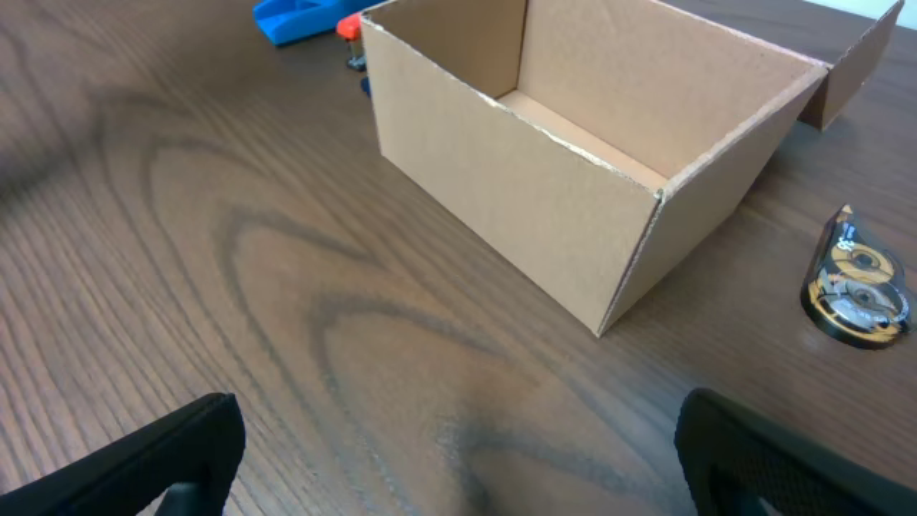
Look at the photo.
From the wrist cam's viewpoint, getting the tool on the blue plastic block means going up.
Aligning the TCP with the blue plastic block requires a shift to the left.
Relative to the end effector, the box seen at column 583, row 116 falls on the right.
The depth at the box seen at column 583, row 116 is 32.1 cm.
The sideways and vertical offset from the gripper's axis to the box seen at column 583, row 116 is 8.8 cm right and 2.6 cm up.
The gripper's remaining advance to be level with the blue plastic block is 38.8 cm.
